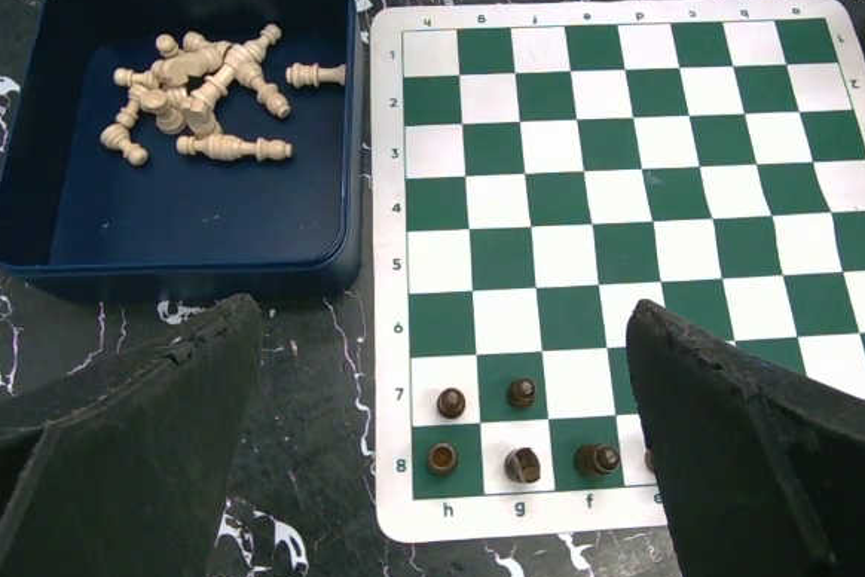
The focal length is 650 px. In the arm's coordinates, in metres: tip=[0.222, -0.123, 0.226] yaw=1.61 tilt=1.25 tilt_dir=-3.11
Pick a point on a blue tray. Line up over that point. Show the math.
Blue tray: pixel (182, 228)
Where the gripper would land: (436, 410)
Offset right in the image ≈ -0.152 m
Offset up in the image ≈ 0.106 m
Image right, in the arm's axes = (cos(yaw), sin(yaw)) = (cos(1.61), sin(1.61)) = (-0.039, 0.999)
Image up, in the arm's axes = (-sin(yaw), cos(yaw)) = (-0.999, -0.039)
Move = offset right × image right + offset up × image up = -0.152 × (-0.039, 0.999) + 0.106 × (-0.999, -0.039) = (-0.100, -0.156) m
Goal = tip + move = (0.222, -0.123) + (-0.100, -0.156) = (0.122, -0.279) m
Length of the move = √((-0.100)² + (-0.156)²) = 0.185 m
Lined up to begin with (within 0.02 m)? 0.185 ≥ 0.02, so no
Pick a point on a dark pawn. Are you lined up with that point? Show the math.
Dark pawn: pixel (522, 391)
Where the gripper would land: (436, 410)
Offset right in the image ≈ 0.044 m
Offset up in the image ≈ 0.008 m
Image right, in the arm's axes = (cos(yaw), sin(yaw)) = (cos(1.61), sin(1.61)) = (-0.039, 0.999)
Image up, in the arm's axes = (-sin(yaw), cos(yaw)) = (-0.999, -0.039)
Move = offset right × image right + offset up × image up = 0.044 × (-0.039, 0.999) + 0.008 × (-0.999, -0.039) = (-0.010, 0.044) m
Goal = tip + move = (0.222, -0.123) + (-0.010, 0.044) = (0.212, -0.079) m
Length of the move = √((-0.010)² + 0.044²) = 0.045 m
Lined up (within 0.02 m)? 0.045 ≥ 0.02, so no
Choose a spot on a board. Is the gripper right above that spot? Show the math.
Board: pixel (632, 147)
Where the gripper would land: (436, 410)
Offset right in the image ≈ 0.122 m
Offset up in the image ≈ 0.161 m
Image right, in the arm's axes = (cos(yaw), sin(yaw)) = (cos(1.61), sin(1.61)) = (-0.039, 0.999)
Image up, in the arm's axes = (-sin(yaw), cos(yaw)) = (-0.999, -0.039)
Move = offset right × image right + offset up × image up = 0.122 × (-0.039, 0.999) + 0.161 × (-0.999, -0.039) = (-0.166, 0.116) m
Goal = tip + move = (0.222, -0.123) + (-0.166, 0.116) = (0.056, -0.007) m
Length of the move = √((-0.166)² + 0.116²) = 0.203 m
Lined up (within 0.02 m)? 0.203 ≥ 0.02, so no
